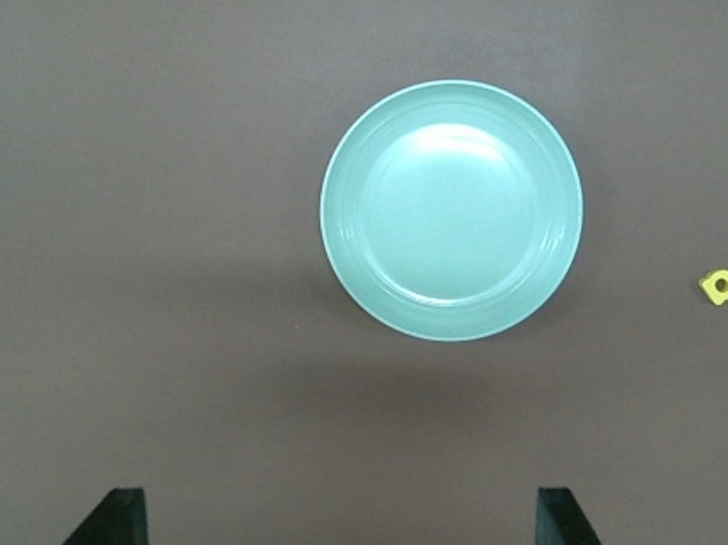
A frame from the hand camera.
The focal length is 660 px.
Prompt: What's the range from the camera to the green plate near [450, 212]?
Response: About 0.513 meters.

